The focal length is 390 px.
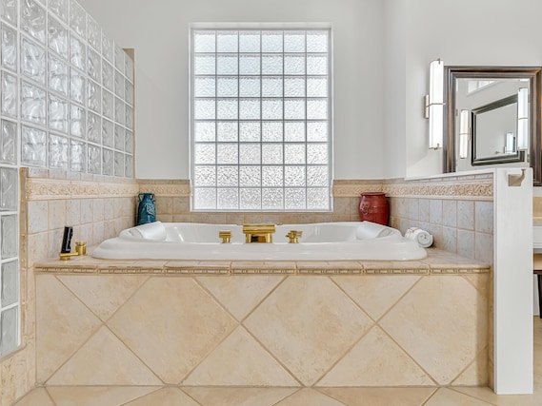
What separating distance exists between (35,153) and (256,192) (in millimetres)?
1578

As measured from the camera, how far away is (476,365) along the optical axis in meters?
1.58

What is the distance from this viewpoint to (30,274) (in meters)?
1.50

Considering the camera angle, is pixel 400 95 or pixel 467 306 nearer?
pixel 467 306

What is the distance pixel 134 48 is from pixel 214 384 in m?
2.30

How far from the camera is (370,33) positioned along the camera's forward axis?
9.21 ft

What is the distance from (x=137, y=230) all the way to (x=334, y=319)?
3.96 feet

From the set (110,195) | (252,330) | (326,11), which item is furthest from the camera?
(326,11)

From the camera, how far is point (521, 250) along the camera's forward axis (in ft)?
5.07

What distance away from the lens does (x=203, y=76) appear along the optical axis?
2.86 m

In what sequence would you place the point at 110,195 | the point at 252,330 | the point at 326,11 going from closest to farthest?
1. the point at 252,330
2. the point at 110,195
3. the point at 326,11

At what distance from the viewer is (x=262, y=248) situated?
1656mm

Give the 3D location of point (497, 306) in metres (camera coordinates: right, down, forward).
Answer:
(0.87, 0.40, 1.54)

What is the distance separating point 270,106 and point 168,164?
86cm

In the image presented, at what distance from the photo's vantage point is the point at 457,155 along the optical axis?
2.38m

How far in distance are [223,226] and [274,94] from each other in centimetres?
105

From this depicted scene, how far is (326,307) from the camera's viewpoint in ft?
5.12

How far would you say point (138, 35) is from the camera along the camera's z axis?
9.05ft

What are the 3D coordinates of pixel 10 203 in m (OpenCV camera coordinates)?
(-0.96, 0.00, 1.42)

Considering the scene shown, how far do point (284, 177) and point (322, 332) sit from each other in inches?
60.1

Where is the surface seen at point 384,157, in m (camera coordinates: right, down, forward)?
(0.80, -0.32, 2.81)

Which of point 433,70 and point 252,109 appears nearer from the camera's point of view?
point 433,70

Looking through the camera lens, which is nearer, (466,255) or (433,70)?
(466,255)
